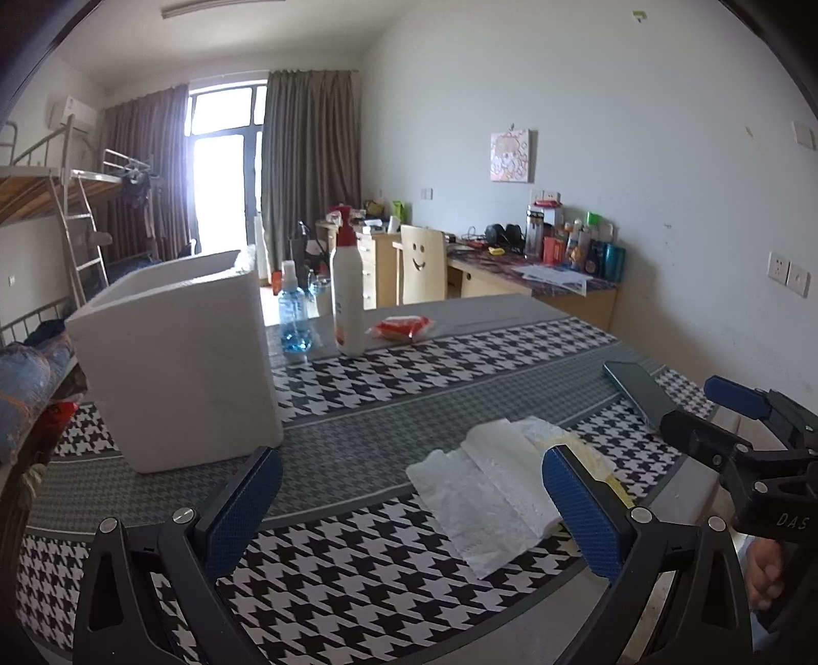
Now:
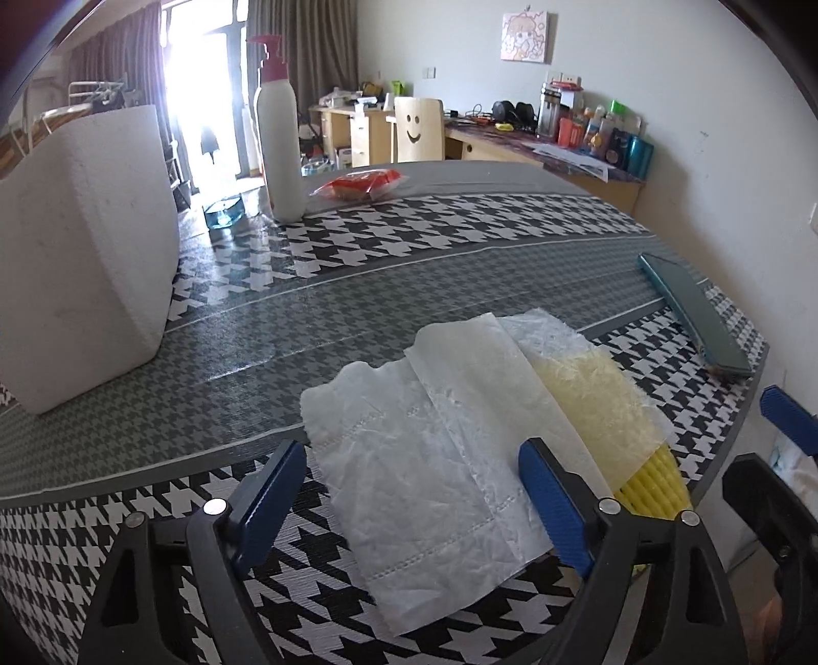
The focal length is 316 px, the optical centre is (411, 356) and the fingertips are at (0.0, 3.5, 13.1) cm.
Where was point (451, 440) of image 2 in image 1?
[492, 484]
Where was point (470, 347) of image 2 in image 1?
[498, 435]
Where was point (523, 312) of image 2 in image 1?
[522, 418]
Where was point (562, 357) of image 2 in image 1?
[547, 439]
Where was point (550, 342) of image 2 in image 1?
[540, 433]
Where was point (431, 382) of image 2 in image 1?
[479, 457]
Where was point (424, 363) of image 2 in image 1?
[473, 447]
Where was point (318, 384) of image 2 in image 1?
[413, 463]
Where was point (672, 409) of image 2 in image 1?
[622, 460]
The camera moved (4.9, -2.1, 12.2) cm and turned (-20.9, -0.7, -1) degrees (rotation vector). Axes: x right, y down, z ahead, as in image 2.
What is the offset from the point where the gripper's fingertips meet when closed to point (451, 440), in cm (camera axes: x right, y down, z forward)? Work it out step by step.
Same point in image 1: (492, 484)
Lens distortion: too large to triangulate
Depth by eye ≈ 12.3 cm
Right of the camera = (x − centre x) × depth ÷ focal length = (451 − 411) × 12.3 ÷ 316 = 1.6 cm
Down from the camera = (y − centre y) × depth ÷ focal length = (440 − 356) × 12.3 ÷ 316 = 3.3 cm
From the fingertips = (right, down, depth) − fingertips = (1.6, 3.3, 12.3) − (0.0, 3.5, 13.1) = (1.6, -0.2, -0.8) cm
Would closing now pinch that exact spot? yes
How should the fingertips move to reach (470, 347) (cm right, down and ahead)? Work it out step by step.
Same point in image 1: (498, 435)
Lens distortion: too large to triangulate
Depth by eye ≈ 14.4 cm
Right of the camera = (x − centre x) × depth ÷ focal length = (470 − 411) × 14.4 ÷ 316 = 2.7 cm
Down from the camera = (y − centre y) × depth ÷ focal length = (347 − 356) × 14.4 ÷ 316 = -0.4 cm
From the fingertips = (right, down, depth) − fingertips = (2.7, -0.4, 14.4) − (0.0, 3.5, 13.1) = (2.7, -3.9, 1.3) cm
Would closing now pinch that exact spot? no
